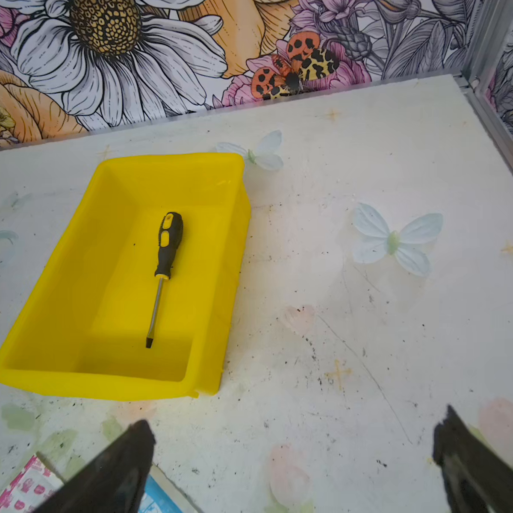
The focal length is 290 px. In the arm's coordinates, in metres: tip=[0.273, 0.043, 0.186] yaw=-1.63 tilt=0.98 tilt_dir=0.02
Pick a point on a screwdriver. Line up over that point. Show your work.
Screwdriver: pixel (169, 236)
Where the gripper would land: (317, 437)
Offset right in the picture: about -0.162 m
Offset up in the picture: about 0.195 m
Picture right, in the arm's axes = (cos(yaw), sin(yaw)) = (cos(-1.63), sin(-1.63)) = (-0.059, -0.998)
Picture up, in the arm's axes = (-sin(yaw), cos(yaw)) = (0.998, -0.059)
Move = offset right * picture right + offset up * picture up = -0.162 * (-0.059, -0.998) + 0.195 * (0.998, -0.059) = (0.204, 0.150) m
Target = tip + move = (0.273, 0.043) + (0.204, 0.150) = (0.477, 0.193) m
Length of the move = sqrt(0.204^2 + 0.150^2) = 0.253 m
Lined up already (within 0.02 m)? 0.253 >= 0.02, so no
